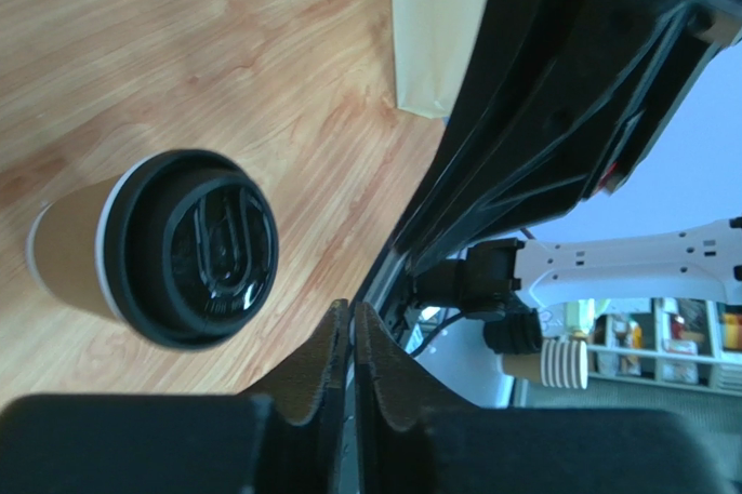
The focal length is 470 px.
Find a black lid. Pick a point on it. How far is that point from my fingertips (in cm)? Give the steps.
Where the fingertips would meet: pixel (350, 311), depth ≈ 14.9 cm
Black lid: pixel (191, 228), depth ≈ 18.6 cm
Forward = object depth - fingertip depth = 18.6 - 14.9 = 3.7 cm
Right of the fingertips ≈ -6.4 cm
Down from the fingertips ≈ -2.8 cm
Distance = sqrt(forward^2 + right^2 + down^2) = sqrt(3.7^2 + (-6.4)^2 + (-2.8)^2) = 7.9 cm
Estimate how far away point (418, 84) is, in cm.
56.9
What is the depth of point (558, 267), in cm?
47.9
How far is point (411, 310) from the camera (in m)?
0.59
